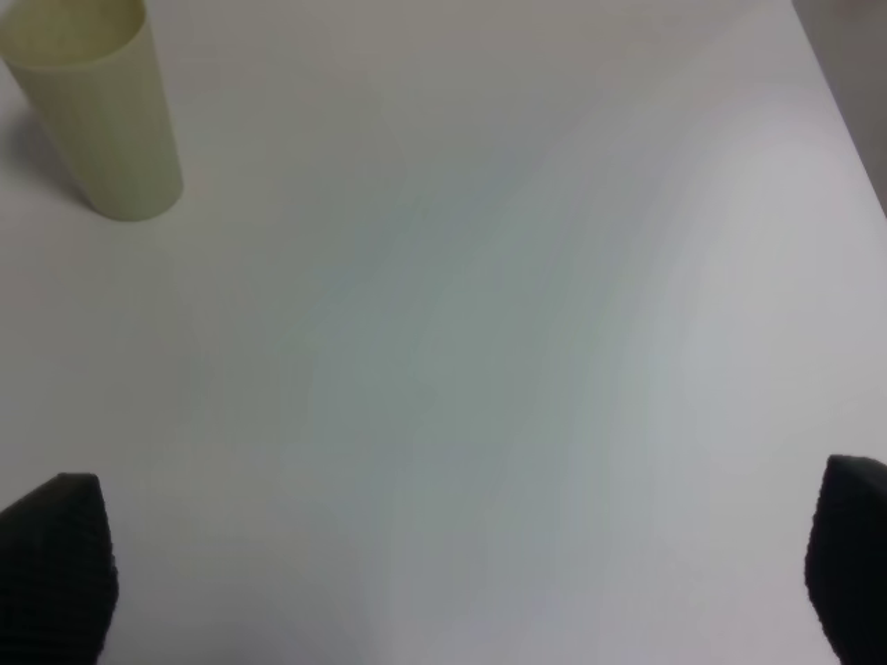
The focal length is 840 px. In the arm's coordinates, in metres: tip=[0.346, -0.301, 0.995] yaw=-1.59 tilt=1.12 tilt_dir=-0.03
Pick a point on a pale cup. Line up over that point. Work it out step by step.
Pale cup: pixel (97, 112)
Where the gripper would land: below the picture
Error right in the picture ≈ -0.153 m
Error up in the picture ≈ 0.284 m
Picture right, in the arm's axes = (cos(yaw), sin(yaw)) = (cos(-1.59), sin(-1.59)) = (-0.019, -1.000)
Picture up, in the arm's axes = (-sin(yaw), cos(yaw)) = (1.000, -0.019)
Move = error right × picture right + error up × picture up = -0.153 × (-0.019, -1.000) + 0.284 × (1.000, -0.019) = (0.287, 0.148) m
New position = tip + move = (0.346, -0.301) + (0.287, 0.148) = (0.633, -0.153) m
Length of the move = √(0.287² + 0.148²) = 0.323 m
Lined up already (within 0.02 m)? 0.323 ≥ 0.02, so no
